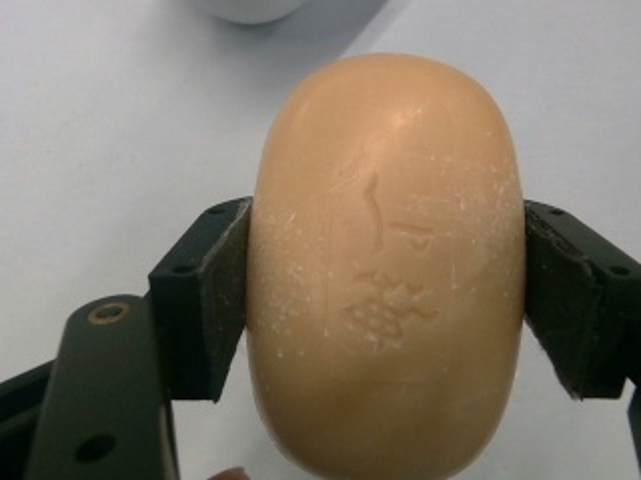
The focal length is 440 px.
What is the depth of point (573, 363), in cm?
7.9
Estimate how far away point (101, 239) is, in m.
0.188
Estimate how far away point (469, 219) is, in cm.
8.4
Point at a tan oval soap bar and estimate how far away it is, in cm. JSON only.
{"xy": [387, 251], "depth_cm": 8.0}
